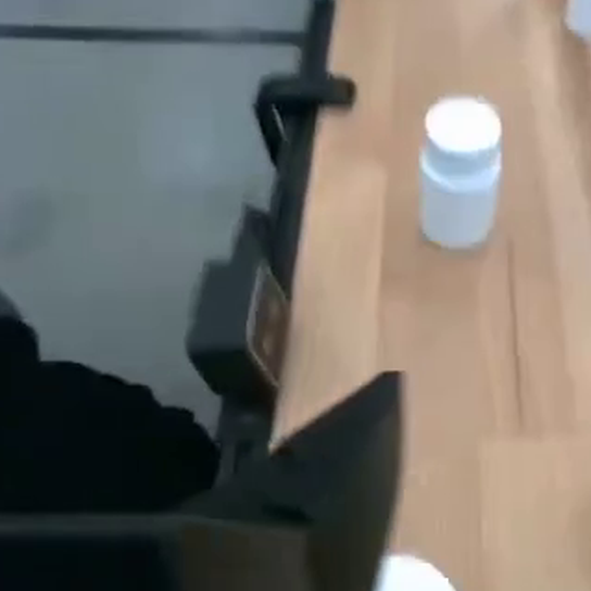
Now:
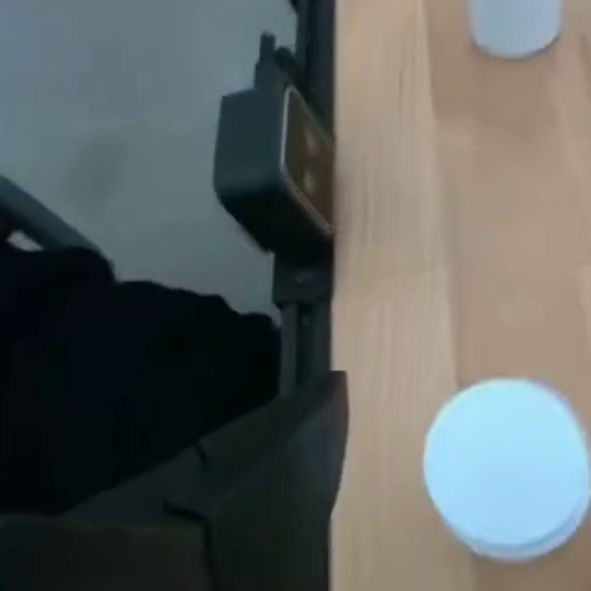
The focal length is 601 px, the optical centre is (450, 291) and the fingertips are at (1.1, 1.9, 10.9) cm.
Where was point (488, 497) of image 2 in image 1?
out of view
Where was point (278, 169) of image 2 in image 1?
[245, 338]
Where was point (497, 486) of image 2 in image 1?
out of view
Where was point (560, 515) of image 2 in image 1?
out of view
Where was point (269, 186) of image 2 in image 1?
[234, 350]
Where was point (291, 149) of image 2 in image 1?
[258, 320]
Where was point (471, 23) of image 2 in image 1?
[420, 213]
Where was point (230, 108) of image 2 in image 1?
[211, 275]
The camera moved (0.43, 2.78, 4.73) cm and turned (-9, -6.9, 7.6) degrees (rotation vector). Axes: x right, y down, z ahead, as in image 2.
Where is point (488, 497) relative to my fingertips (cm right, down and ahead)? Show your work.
Same point in image 1: out of view, so can't triangulate
Depth by eye ≈ 12.2 cm
Right of the camera = (x - centre x) × depth / focal length = (488 - 450) × 12.2 / 601 = 0.8 cm
Down from the camera = (y - centre y) × depth / focal length = (497 - 291) × 12.2 / 601 = 4.2 cm
From the fingertips = (right, down, depth) - fingertips = (0.8, 4.2, 12.2) - (1.1, 1.9, 10.9) = (-0.3, 2.3, 1.3) cm
Between the fingers? no
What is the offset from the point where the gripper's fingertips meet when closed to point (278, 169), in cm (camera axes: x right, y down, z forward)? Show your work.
Same point in image 1: (245, 338)
Lens distortion: small
Corrected for the turn = (245, 338) rotated by (9, 6.9, -7.6) degrees = (325, 265)
Disparity in y = 265 - 169 = 96 px
Pixels from centre = 265 - 291 = -26 px
Depth = (focal length × move down - pixels from centre × move ahead) / disparity = (601 × 2.78 - (-26) × 4.73) / 96 = (1670.78 - (-122.98)) / 96 = 1793.76 / 96 = 18.7 cm
Right of the camera = (x - centre x) × depth / focal length = (278 - 450) × 18.7 / 601 = -5.4 cm
Down from the camera = (y - centre y) × depth / focal length = (169 - 291) × 18.7 / 601 = -3.8 cm
From the fingertips = (right, down, depth) - fingertips = (-5.4, -3.8, 18.7) - (1.1, 1.9, 10.9) = (-6.5, -5.7, 7.8) cm
Between the fingers? no
